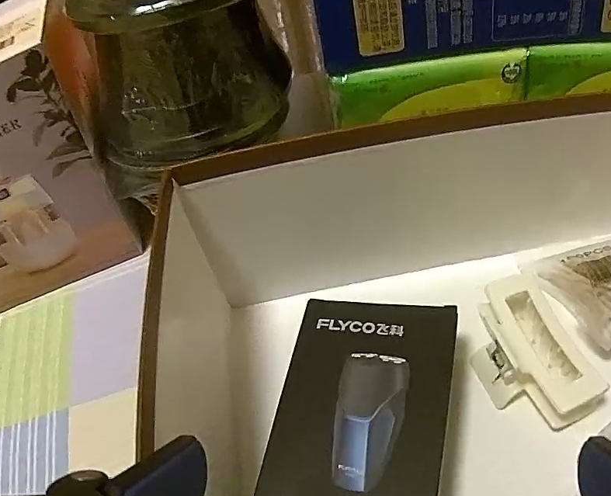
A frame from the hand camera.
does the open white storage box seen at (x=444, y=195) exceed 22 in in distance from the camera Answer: no
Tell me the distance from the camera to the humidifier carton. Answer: 13 in
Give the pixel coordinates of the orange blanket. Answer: I don't see any orange blanket in this image.
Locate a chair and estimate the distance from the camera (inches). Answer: I can't answer that: there isn't a chair in the photo.
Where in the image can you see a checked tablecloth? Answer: (x=15, y=382)
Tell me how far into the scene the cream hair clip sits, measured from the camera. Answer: 11 in
